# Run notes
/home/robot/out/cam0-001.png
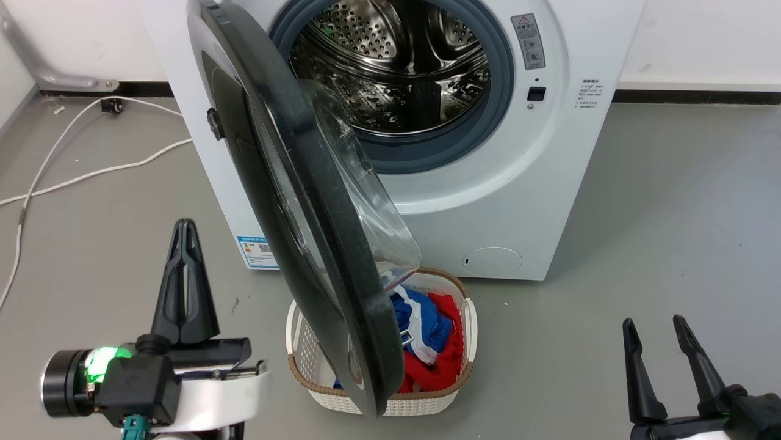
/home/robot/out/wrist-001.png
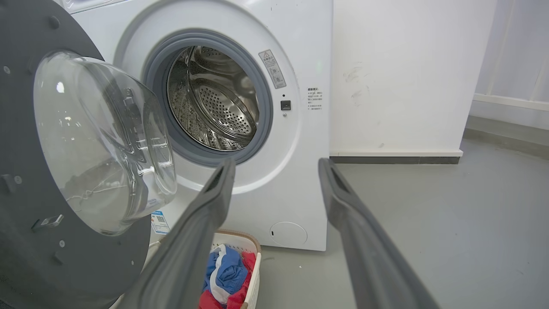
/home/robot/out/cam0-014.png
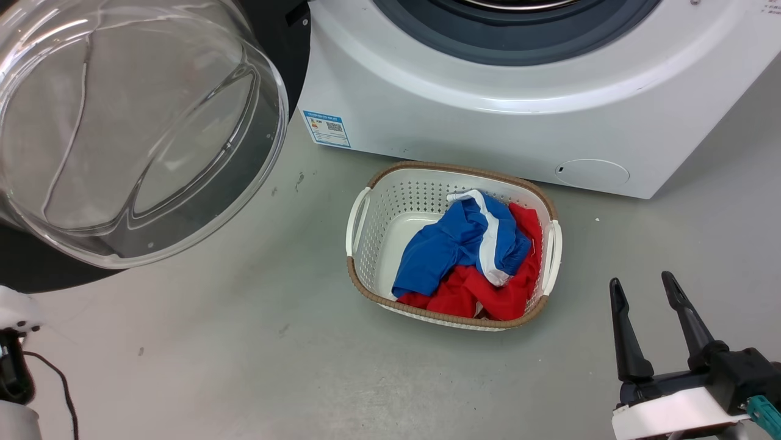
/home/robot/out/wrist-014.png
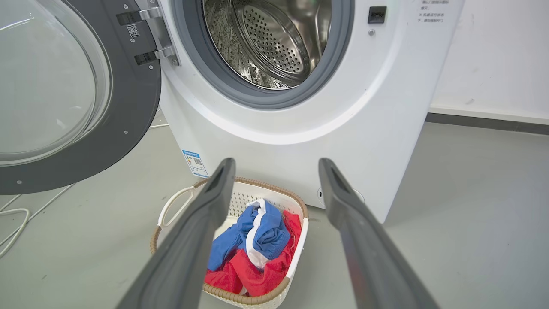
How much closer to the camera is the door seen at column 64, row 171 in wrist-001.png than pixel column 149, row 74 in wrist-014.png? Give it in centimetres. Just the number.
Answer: 21.5
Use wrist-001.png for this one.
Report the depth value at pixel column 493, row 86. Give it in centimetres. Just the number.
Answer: 113.8
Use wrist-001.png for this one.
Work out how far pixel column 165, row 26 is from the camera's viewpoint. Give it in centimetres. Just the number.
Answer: 45.2
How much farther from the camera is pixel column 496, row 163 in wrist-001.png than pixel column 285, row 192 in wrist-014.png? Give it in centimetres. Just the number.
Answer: 51.4
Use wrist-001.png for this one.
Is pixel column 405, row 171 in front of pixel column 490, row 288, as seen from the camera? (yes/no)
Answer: no
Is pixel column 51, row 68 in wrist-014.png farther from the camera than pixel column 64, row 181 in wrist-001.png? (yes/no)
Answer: yes
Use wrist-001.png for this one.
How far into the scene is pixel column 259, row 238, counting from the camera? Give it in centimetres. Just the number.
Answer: 67.0
